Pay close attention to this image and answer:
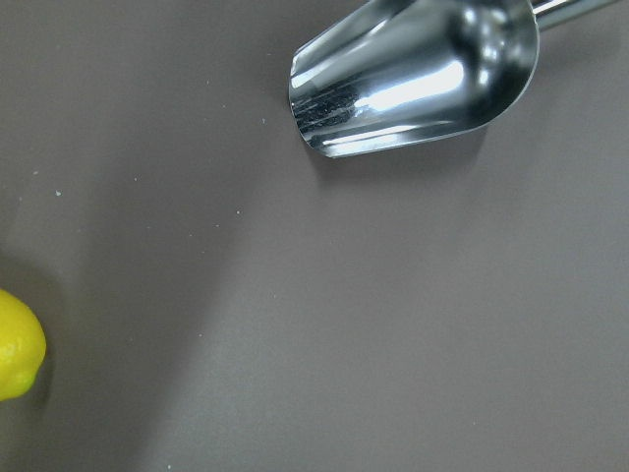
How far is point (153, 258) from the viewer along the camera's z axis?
0.991 feet

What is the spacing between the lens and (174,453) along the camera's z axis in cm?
30.9

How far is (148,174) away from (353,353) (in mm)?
181

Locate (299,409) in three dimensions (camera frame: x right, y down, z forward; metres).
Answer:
(-0.011, 0.119, 0.309)

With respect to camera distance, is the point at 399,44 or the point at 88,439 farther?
the point at 88,439

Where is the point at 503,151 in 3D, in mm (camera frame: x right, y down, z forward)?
(126, -55, 304)

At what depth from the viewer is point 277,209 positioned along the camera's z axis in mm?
302

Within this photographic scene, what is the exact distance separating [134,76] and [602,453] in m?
0.410

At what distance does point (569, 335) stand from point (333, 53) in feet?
0.804

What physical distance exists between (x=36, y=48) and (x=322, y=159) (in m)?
0.199

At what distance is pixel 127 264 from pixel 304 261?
11.7 centimetres

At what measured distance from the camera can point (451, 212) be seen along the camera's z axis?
1.001ft

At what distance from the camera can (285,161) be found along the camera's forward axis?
0.986 feet

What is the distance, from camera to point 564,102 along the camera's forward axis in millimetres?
303

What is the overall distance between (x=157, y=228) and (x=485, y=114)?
21.7 cm

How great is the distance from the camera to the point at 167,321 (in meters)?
0.304

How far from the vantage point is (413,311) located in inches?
12.11

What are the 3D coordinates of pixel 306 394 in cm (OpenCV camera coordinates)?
(-0.7, 10.9, 30.9)

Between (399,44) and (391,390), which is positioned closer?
(399,44)

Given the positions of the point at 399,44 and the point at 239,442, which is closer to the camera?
the point at 399,44

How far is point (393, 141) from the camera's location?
0.280 meters
